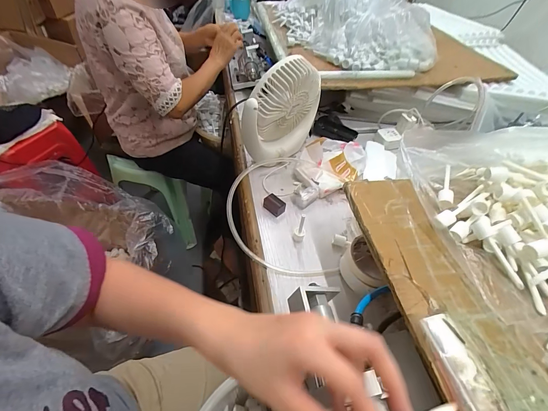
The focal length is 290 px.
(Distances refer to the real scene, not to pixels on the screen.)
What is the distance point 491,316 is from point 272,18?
3.470 feet

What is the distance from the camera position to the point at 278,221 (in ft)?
1.798

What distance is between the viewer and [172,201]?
1.116 metres

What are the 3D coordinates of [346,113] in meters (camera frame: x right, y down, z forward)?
(0.213, -0.269, 0.837)

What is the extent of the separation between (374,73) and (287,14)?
1.457 feet

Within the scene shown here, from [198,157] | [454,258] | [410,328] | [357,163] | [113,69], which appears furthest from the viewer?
[198,157]

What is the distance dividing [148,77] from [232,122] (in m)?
0.219

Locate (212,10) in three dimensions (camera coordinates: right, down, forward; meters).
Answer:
(-0.312, -0.981, 1.440)

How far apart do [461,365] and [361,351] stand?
0.112 meters

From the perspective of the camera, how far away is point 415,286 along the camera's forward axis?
30.7 centimetres

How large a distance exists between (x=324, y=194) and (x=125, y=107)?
0.625 meters

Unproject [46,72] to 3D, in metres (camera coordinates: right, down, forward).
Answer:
(-1.235, -0.725, 1.556)

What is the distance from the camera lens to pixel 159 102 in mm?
706

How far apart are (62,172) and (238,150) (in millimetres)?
612

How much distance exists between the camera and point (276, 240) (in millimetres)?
517

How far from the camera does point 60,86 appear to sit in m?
1.580

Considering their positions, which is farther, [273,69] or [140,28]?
[140,28]

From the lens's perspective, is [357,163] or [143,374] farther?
[357,163]

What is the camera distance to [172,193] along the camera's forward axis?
109.5 cm

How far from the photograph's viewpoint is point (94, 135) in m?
1.363

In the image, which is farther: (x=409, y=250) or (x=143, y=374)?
(x=143, y=374)

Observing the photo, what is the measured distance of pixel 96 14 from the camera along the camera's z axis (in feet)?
2.067

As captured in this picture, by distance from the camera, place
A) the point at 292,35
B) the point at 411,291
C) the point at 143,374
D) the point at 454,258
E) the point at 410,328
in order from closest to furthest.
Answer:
the point at 410,328
the point at 411,291
the point at 454,258
the point at 143,374
the point at 292,35
